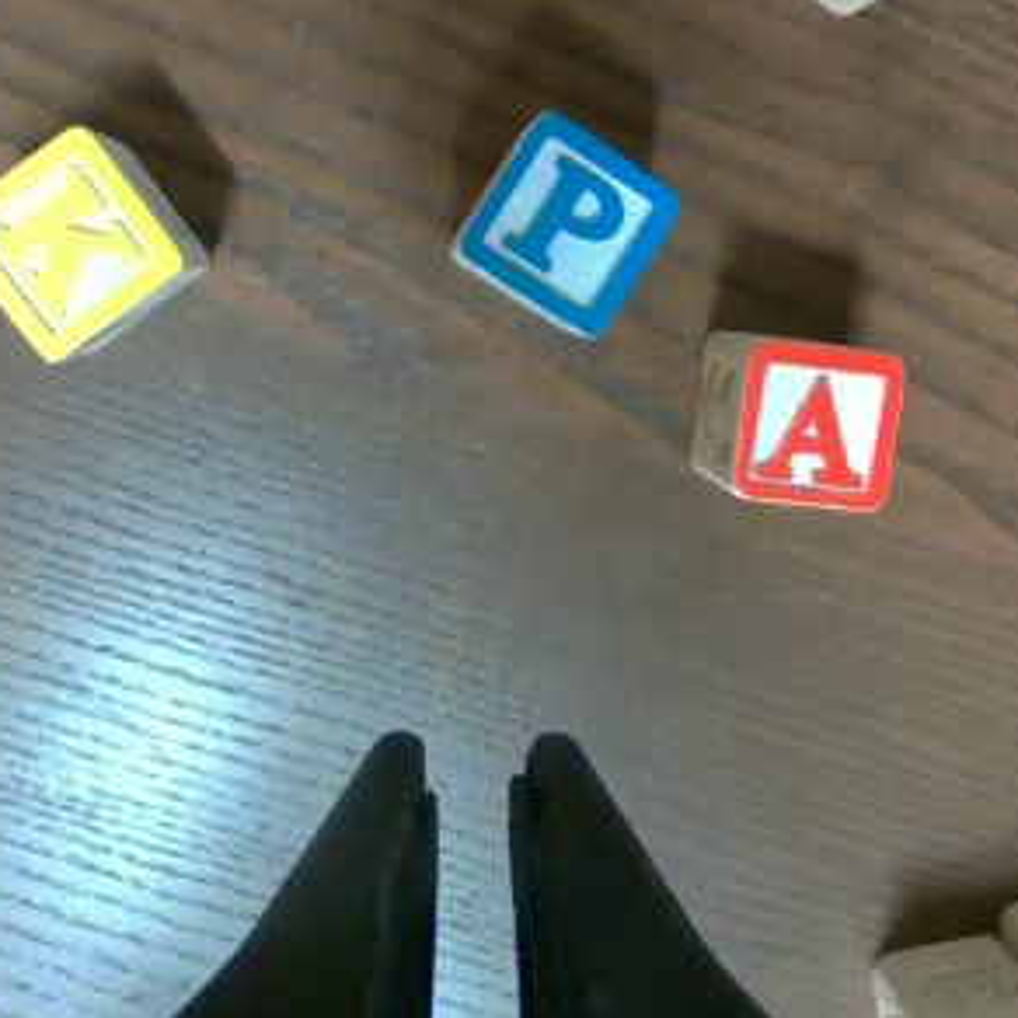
If a robot sorting these two by position mixed up its rule and ordered them right-to-left instead of left-to-right, which comes first, the yellow cube at pixel column 74, row 242 or the blue-lettered cube at pixel column 570, row 224?
A: the yellow cube B: the blue-lettered cube
B
If the camera image is displayed rotated a half-turn, which side, right or left, would the yellow cube at pixel column 74, row 242 be on relative to the blue-lettered cube at pixel column 570, row 224?
A: left B: right
B
